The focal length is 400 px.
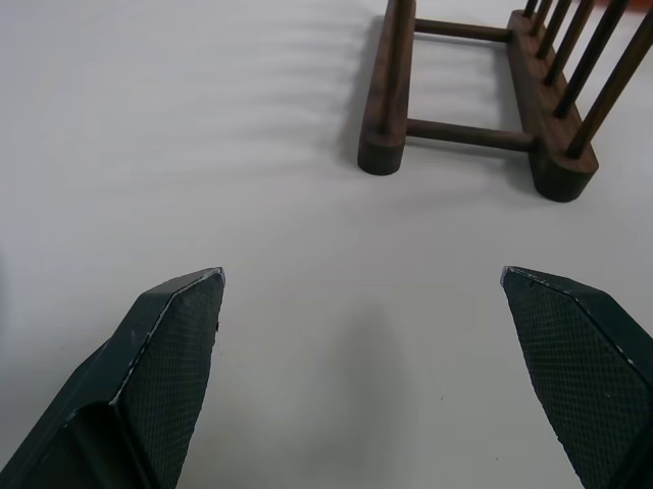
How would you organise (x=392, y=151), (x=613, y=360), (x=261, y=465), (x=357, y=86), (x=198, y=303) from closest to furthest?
(x=613, y=360), (x=198, y=303), (x=261, y=465), (x=392, y=151), (x=357, y=86)

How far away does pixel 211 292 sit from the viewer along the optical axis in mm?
95

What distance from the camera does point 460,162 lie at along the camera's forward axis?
8.44 inches

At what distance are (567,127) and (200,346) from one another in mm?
218

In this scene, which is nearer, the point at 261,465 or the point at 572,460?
the point at 572,460

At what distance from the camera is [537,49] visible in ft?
0.896

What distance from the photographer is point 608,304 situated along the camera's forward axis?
0.238ft

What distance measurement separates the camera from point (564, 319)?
0.078 m

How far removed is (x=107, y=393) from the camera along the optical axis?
0.184 ft

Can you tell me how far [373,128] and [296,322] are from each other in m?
0.111

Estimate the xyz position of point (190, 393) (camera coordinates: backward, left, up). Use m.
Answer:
(-0.078, 0.027, -0.029)

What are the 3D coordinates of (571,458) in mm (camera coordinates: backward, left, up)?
(-74, -46, -40)

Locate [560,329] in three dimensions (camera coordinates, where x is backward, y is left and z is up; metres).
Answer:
(-0.079, -0.046, -0.016)

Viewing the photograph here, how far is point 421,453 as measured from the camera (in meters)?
0.120

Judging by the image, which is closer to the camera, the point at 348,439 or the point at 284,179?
the point at 348,439

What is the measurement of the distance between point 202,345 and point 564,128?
21.5cm

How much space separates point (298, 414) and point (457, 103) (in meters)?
0.217

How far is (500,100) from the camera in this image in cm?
26.4

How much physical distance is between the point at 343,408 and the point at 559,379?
7.0 cm

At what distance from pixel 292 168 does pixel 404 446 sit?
0.139 metres

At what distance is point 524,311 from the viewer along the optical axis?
0.308 feet

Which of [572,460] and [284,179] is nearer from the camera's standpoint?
[572,460]

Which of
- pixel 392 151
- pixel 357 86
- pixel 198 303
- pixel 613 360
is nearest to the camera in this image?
pixel 613 360
